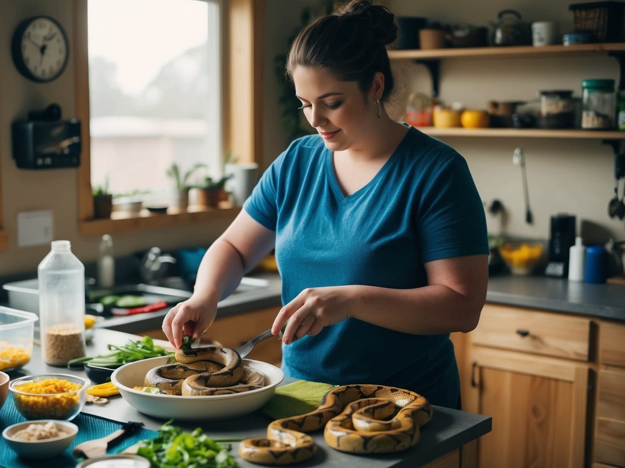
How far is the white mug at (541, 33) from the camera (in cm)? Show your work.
Endpoints: (542, 21), (542, 46)
Physical size ~ 10.5 cm
Apparent size = 46 - 21 = 25 px
Focal length ~ 810 px
Depth = focal length * physical size / apparent size = 810 * 10.5 / 25 = 340.2 cm
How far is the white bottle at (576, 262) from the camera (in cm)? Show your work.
Endpoints: (577, 236), (575, 282)
Physical size ~ 19.2 cm
Apparent size = sqrt((577 - 575)**2 + (282 - 236)**2) = 46 px
Depth = focal length * physical size / apparent size = 810 * 19.2 / 46 = 338.1 cm
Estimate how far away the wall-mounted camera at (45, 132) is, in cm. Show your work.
Endpoints: (11, 136), (80, 136)
Physical size ~ 24.5 cm
Apparent size = 80 - 11 = 69 px
Depth = focal length * physical size / apparent size = 810 * 24.5 / 69 = 287.6 cm
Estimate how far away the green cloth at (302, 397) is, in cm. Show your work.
Endpoints: (268, 401), (334, 387)
Physical size ~ 13.8 cm
Apparent size = sqrt((334 - 268)**2 + (401 - 387)**2) = 67 px
Depth = focal length * physical size / apparent size = 810 * 13.8 / 67 = 166.8 cm
